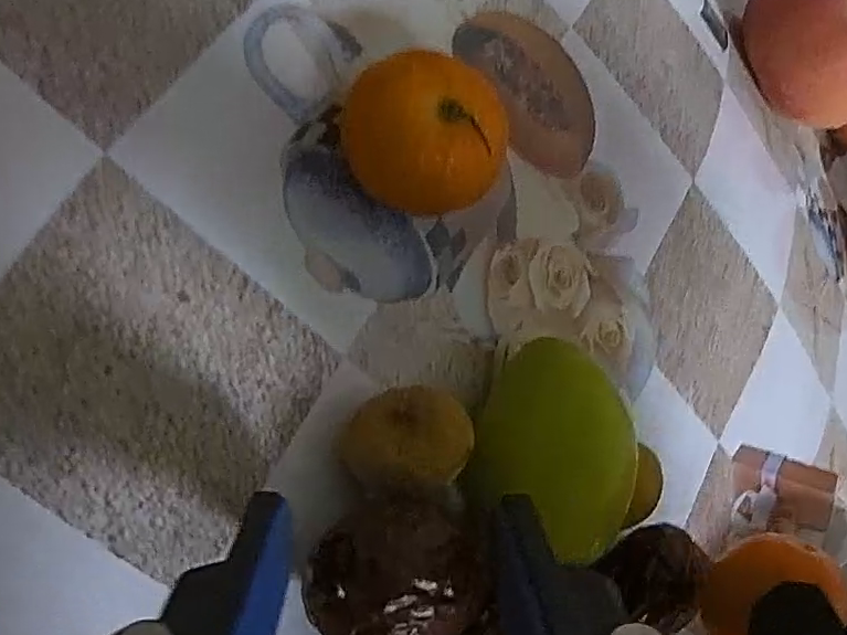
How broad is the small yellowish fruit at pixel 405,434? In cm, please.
2.0
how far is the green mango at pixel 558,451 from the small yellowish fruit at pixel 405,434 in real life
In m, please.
0.033
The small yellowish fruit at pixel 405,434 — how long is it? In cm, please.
2.9
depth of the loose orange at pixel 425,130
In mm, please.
133
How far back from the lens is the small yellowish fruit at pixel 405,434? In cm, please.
13.6
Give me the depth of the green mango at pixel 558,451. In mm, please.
139
